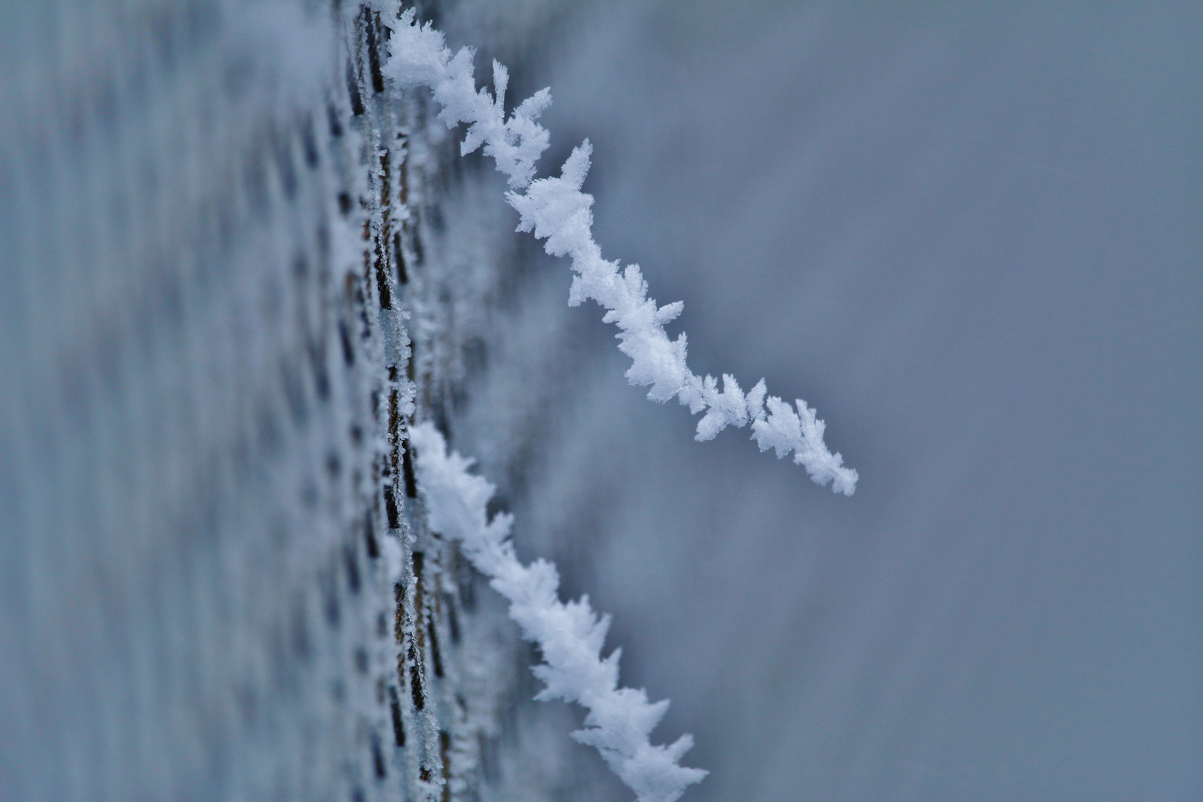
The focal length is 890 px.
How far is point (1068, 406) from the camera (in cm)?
10.3
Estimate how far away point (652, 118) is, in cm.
10.0
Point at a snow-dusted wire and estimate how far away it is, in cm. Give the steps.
Position in the image: (595, 272)
Edges: (396, 27), (836, 492)
Apparent size = sqrt((836 - 396)^2 + (492 - 27)^2) = 640 px
Actual size: about 7.0 cm
Depth = focal length * actual size / apparent size = 890 * 7.0 / 640 = 9.7 cm
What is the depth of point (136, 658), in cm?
9.7
